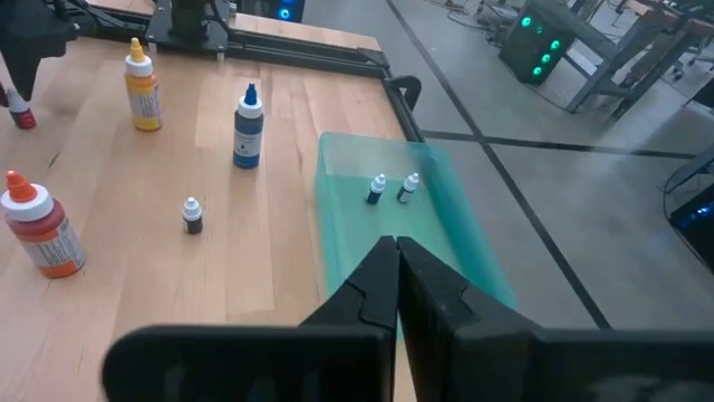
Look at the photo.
Q: Judging by the image, how wide do you think the blue bottle at pixel (248, 125) is (metres)?
A: 0.033 m or so.
Q: which is nearer, the green tray or the orange bottle at pixel (38, 230)
A: the orange bottle
Q: Camera distance of the blue bottle at pixel (248, 125) (metres)?
A: The blue bottle at pixel (248, 125) sits about 0.435 m away.
